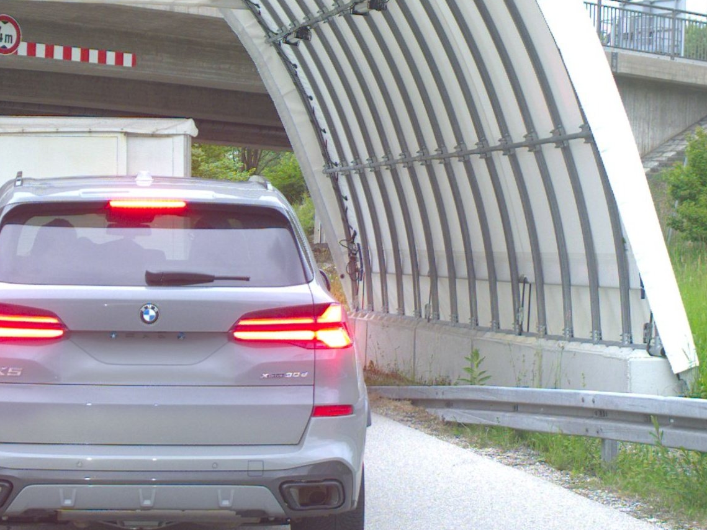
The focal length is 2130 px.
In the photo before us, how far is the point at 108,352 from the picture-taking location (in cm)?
855

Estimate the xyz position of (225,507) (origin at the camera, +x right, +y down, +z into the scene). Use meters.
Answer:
(-0.51, 0.96, 8.50)

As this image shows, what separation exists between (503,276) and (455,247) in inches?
65.1

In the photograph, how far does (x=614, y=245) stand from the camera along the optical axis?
18465 mm

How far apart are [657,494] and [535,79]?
7.14 meters

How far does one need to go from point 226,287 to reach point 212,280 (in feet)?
0.58

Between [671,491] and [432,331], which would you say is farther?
[432,331]

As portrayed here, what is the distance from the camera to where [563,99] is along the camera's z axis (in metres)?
18.7

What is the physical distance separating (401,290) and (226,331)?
1687 centimetres

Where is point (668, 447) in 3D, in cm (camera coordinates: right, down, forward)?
(188, 109, 1282)

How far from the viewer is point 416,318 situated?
2445 cm

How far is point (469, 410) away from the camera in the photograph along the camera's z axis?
17608mm

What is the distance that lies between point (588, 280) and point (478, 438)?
3.28 m

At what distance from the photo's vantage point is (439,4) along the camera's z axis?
20.7 metres

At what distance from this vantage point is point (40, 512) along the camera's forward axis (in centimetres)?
840

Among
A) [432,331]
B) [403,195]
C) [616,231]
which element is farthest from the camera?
[403,195]

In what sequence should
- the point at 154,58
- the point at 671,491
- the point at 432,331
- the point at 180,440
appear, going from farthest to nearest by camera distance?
the point at 154,58 > the point at 432,331 > the point at 671,491 > the point at 180,440

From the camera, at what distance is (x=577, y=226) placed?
753 inches

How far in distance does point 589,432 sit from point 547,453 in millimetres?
818

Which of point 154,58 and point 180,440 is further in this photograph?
point 154,58

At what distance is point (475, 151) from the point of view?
852 inches

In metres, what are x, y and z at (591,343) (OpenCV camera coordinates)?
(2.10, 0.69, 18.90)

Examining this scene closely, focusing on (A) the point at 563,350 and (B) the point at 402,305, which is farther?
(B) the point at 402,305
